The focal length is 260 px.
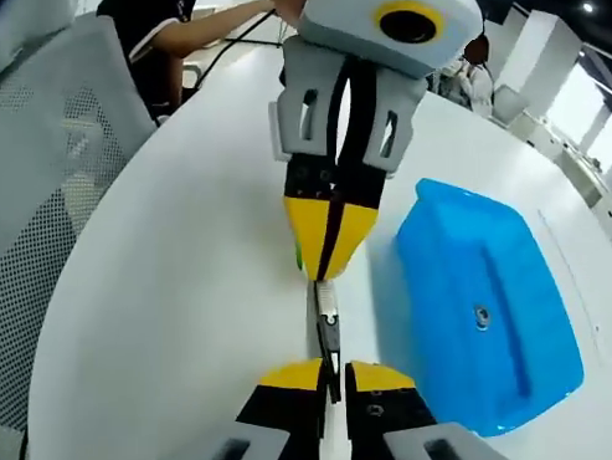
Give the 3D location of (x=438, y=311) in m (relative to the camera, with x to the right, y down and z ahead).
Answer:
(0.075, 0.046, 0.130)

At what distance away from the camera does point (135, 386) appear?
99 mm

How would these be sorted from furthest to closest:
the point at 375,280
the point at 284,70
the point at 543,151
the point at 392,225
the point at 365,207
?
the point at 543,151, the point at 392,225, the point at 375,280, the point at 365,207, the point at 284,70

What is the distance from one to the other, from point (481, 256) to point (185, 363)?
251 mm

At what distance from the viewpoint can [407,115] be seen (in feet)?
0.42

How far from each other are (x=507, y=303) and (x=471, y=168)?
0.790 ft

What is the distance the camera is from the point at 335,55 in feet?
0.37

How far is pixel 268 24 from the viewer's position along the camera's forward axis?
302.0 cm

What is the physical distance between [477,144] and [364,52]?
0.45 meters

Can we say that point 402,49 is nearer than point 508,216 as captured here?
Yes

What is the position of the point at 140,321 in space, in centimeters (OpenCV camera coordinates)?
(-9.7, 5.0, 12.3)

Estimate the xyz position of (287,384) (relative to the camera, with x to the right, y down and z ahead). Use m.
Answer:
(-0.008, 0.055, 0.082)

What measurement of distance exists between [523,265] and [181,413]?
267 millimetres

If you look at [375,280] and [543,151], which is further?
[543,151]

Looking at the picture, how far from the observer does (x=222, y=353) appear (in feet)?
0.41

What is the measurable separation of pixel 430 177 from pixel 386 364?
0.753 feet

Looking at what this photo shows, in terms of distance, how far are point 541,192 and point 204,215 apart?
2.000ft

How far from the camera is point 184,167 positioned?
0.21 metres

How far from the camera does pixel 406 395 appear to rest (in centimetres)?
6.8

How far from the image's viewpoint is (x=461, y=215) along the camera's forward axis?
18.8 centimetres

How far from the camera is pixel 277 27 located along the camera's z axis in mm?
2999

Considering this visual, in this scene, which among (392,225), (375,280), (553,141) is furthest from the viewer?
(553,141)

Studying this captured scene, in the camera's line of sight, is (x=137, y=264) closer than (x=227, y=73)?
Yes
